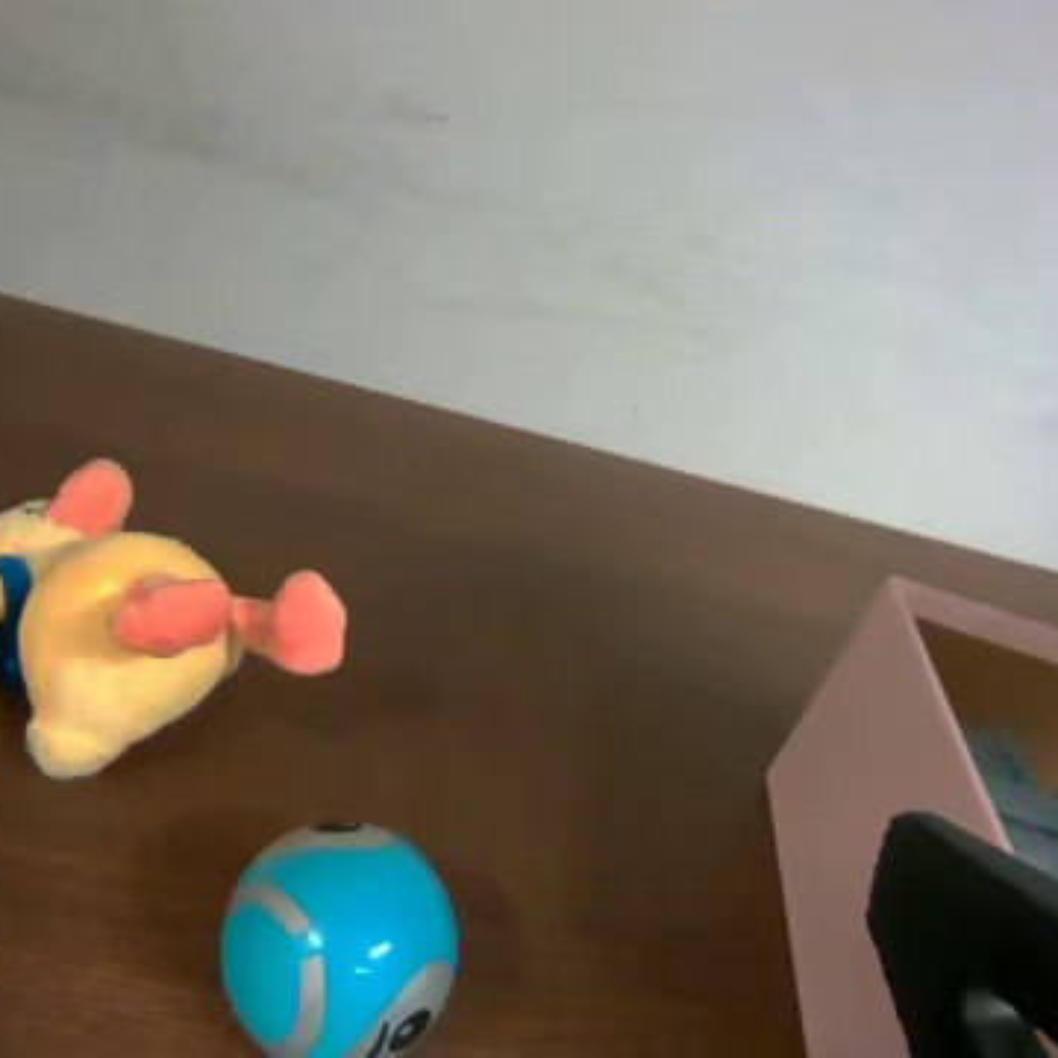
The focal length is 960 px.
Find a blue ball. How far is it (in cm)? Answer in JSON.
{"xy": [339, 921], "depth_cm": 21.6}
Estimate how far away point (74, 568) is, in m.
0.288
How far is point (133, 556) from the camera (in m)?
0.291
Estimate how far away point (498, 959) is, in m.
0.283
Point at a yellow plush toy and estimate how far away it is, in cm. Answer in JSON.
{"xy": [104, 615], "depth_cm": 27.7}
